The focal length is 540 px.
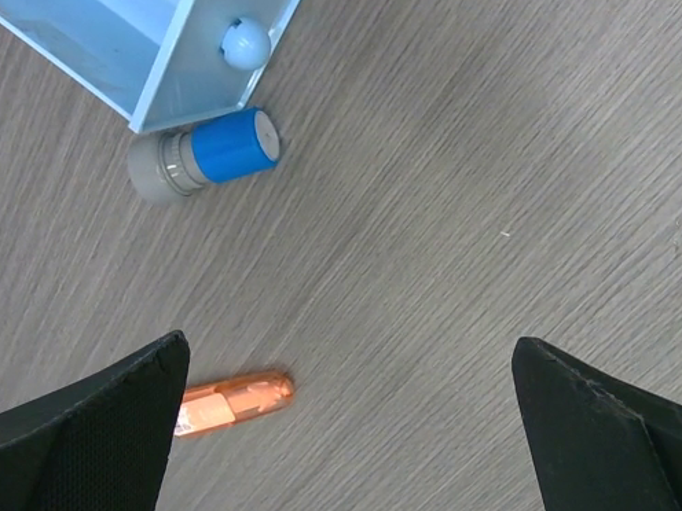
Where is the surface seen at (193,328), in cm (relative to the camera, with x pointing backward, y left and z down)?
(-30.4, 8.2, 4.1)

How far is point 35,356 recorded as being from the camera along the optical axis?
34.6 centimetres

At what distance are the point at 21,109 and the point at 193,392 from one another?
177mm

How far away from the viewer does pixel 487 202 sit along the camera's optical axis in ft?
0.777

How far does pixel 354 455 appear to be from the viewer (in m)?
0.298

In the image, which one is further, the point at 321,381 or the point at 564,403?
the point at 321,381

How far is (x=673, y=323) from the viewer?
22.8cm

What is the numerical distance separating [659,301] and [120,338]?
0.286 meters

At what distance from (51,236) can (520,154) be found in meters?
0.257

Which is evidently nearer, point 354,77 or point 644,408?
point 644,408

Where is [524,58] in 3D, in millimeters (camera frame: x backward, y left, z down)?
(-216, -74, -79)

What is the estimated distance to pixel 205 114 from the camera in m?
0.229

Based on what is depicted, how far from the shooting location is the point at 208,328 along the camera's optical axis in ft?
0.988

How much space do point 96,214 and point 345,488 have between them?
207mm

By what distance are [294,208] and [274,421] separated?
126 millimetres

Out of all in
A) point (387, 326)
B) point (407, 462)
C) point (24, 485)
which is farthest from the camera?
point (407, 462)

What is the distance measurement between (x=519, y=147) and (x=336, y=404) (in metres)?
0.163

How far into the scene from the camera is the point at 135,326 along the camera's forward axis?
315 millimetres

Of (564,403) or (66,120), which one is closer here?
(564,403)

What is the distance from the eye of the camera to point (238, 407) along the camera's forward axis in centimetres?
29.5

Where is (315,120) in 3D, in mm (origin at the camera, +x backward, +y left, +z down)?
(-249, 11, -61)

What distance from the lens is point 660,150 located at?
210 millimetres

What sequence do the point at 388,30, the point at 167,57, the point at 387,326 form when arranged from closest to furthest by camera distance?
the point at 167,57
the point at 388,30
the point at 387,326
